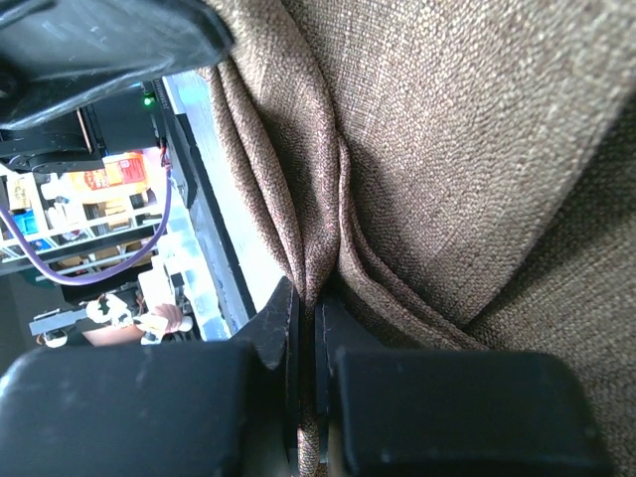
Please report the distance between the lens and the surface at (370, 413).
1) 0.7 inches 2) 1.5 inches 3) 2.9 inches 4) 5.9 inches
2) 1.5 inches
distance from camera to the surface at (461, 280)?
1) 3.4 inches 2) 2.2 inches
1) 3.4 inches
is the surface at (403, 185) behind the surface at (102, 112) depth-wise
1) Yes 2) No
2) No
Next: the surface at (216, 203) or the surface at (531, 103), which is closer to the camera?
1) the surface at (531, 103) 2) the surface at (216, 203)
1) the surface at (531, 103)
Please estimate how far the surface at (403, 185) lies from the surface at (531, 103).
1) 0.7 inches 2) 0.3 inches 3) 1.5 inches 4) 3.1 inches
3) 1.5 inches
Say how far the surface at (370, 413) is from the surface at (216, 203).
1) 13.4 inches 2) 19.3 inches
1) 13.4 inches
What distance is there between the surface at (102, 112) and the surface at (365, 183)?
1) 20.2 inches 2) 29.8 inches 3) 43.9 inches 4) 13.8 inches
4) 13.8 inches
